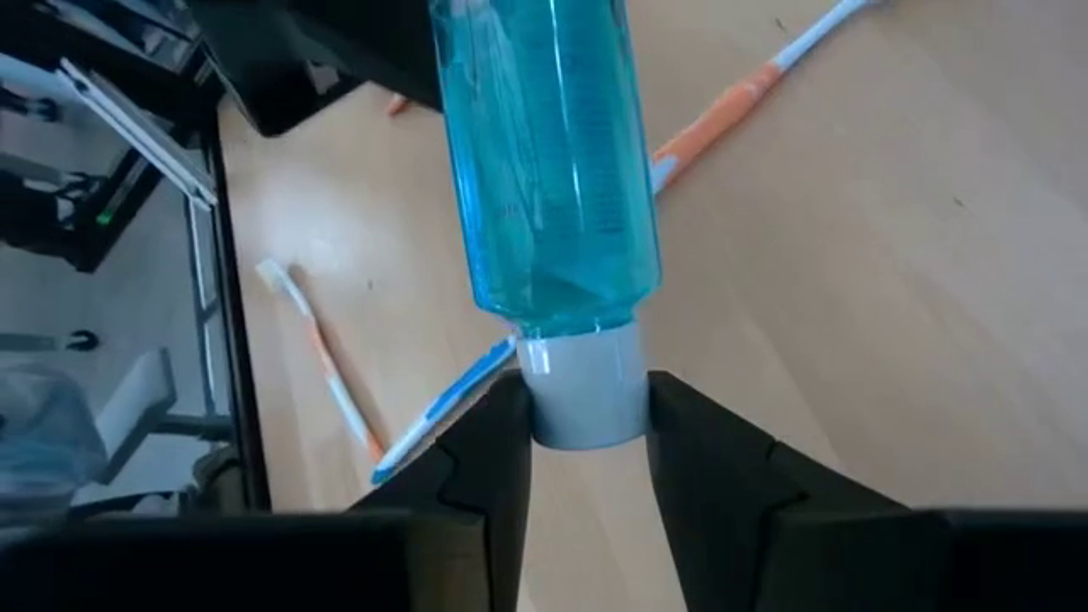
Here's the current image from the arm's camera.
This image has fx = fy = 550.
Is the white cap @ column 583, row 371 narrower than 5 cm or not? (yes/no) yes
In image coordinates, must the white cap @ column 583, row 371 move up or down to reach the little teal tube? up
